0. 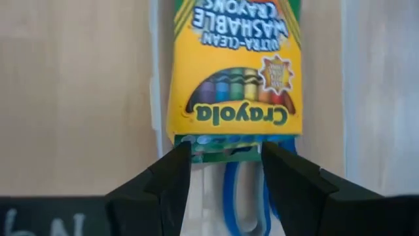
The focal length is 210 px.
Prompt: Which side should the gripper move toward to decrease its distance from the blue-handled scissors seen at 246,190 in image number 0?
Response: right

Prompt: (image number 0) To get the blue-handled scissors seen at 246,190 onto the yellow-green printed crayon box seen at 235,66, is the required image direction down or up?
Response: up

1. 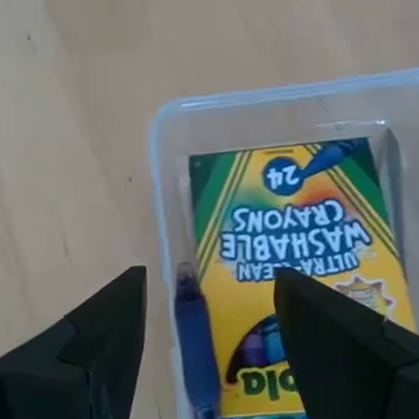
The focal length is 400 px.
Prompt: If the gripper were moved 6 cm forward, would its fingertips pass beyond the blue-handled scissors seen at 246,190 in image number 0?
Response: Yes

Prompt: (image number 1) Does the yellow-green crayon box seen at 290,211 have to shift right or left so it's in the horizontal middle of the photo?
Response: left

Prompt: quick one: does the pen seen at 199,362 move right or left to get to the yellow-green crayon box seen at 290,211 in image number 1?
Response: right

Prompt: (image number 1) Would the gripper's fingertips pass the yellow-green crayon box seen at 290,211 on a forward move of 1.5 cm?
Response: No

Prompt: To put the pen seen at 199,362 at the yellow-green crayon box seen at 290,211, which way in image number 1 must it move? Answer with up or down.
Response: up

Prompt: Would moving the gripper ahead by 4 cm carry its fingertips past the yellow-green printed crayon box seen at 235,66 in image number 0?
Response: Yes

